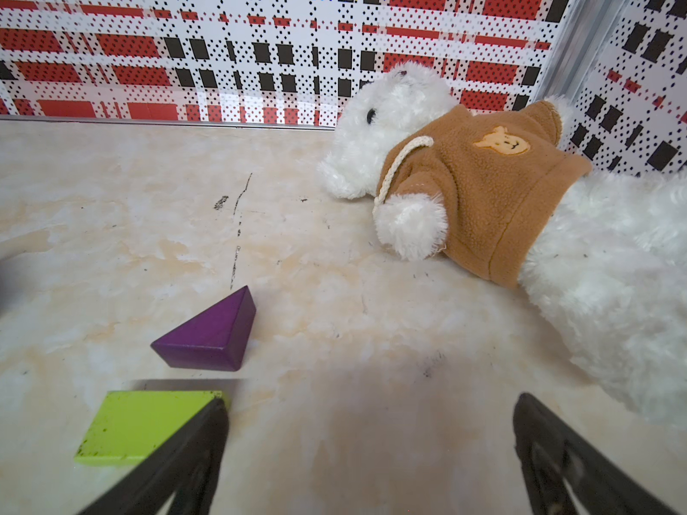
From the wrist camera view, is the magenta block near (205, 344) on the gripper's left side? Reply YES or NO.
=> YES
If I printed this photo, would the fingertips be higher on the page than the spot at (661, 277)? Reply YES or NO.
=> NO
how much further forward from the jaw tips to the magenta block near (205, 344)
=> 6 cm
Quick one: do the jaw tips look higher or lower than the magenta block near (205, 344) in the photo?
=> lower
